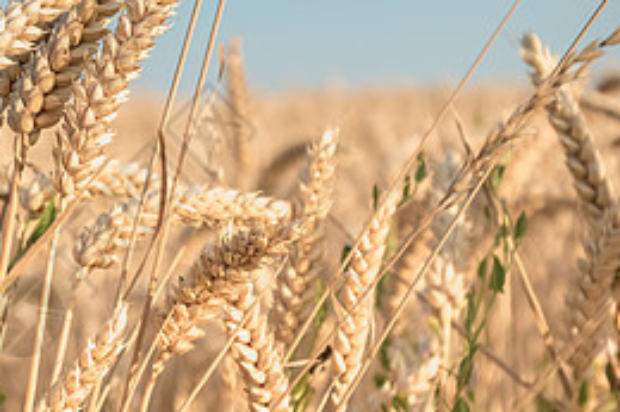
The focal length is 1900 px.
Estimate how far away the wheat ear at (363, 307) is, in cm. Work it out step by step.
Edges: (381, 196), (336, 404)
Actual size ≈ 7.8 cm
Size in pixels = √((381 − 336)² + (404 − 196)²) = 213 px
Depth = focal length × actual size ÷ size in pixels = 1900 × 7.8 ÷ 213 = 69.6 cm
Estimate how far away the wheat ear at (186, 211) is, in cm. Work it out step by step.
Edges: (75, 262), (287, 202)
Actual size ≈ 8.3 cm
Size in pixels = √((287 − 75)² + (262 − 202)²) = 220 px
Depth = focal length × actual size ÷ size in pixels = 1900 × 8.3 ÷ 220 = 71.7 cm
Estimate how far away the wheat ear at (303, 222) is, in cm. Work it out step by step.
Edges: (327, 128), (281, 341)
Actual size ≈ 8.6 cm
Size in pixels = √((327 − 281)² + (341 − 128)²) = 218 px
Depth = focal length × actual size ÷ size in pixels = 1900 × 8.6 ÷ 218 = 75.0 cm
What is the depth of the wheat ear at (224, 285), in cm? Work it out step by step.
Edges: (296, 223), (153, 368)
Actual size ≈ 6.9 cm
Size in pixels = √((296 − 153)² + (368 − 223)²) = 204 px
Depth = focal length × actual size ÷ size in pixels = 1900 × 6.9 ÷ 204 = 64.3 cm
